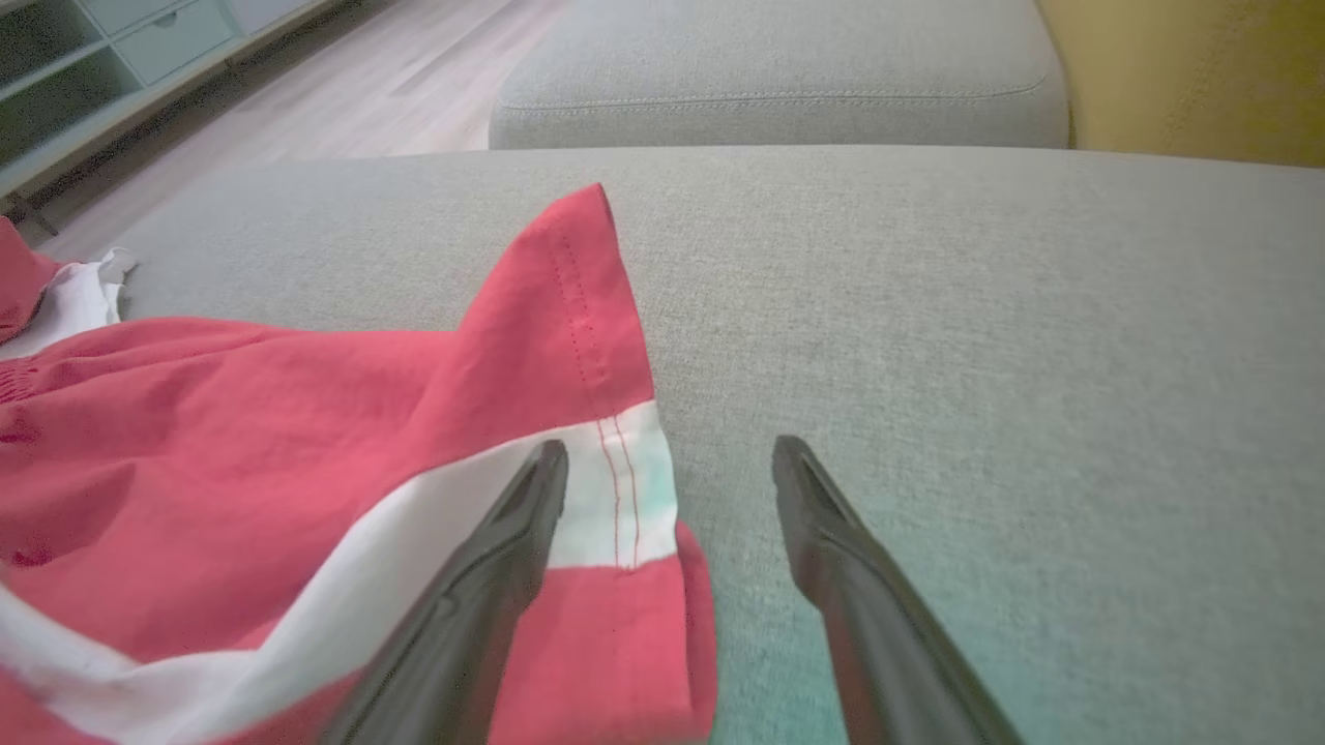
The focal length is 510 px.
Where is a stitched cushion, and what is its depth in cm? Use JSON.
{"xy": [776, 94], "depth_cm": 43.2}
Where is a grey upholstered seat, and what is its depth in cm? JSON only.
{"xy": [982, 309], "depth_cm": 18.7}
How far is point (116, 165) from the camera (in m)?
1.680
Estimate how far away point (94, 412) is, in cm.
17.6
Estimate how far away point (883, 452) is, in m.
0.159
